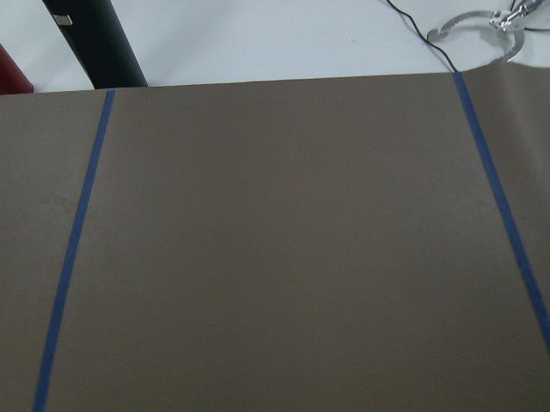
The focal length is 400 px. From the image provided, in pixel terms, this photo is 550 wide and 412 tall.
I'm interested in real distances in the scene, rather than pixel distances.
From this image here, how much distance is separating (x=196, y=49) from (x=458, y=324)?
0.560 m

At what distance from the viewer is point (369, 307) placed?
33.1cm

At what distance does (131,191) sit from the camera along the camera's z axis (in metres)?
0.399

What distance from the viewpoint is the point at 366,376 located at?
1.005 feet

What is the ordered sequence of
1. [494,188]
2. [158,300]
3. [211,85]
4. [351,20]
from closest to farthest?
[158,300], [494,188], [211,85], [351,20]

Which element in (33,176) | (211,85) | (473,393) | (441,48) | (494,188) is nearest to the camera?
(473,393)

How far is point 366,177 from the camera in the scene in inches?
15.41

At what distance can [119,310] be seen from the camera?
34.2 centimetres

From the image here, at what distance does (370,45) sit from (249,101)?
0.295 m

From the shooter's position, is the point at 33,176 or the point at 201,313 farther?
the point at 33,176

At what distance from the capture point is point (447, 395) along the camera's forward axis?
29.7 centimetres

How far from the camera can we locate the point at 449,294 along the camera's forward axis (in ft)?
1.090

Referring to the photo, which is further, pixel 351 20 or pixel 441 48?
pixel 351 20

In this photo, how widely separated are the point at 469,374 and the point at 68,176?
1.345 ft

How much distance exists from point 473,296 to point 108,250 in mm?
322

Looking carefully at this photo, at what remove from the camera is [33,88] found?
2.098ft

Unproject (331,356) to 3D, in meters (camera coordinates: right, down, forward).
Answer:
(0.044, 0.117, 0.314)

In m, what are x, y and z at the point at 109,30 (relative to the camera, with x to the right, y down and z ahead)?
(-0.212, -0.228, 0.510)

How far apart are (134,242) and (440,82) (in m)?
0.366

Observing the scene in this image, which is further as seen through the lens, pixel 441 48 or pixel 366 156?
pixel 441 48

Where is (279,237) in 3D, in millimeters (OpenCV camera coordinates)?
(4, 27, 366)

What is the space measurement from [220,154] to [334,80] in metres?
0.159

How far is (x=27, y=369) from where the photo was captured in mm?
323
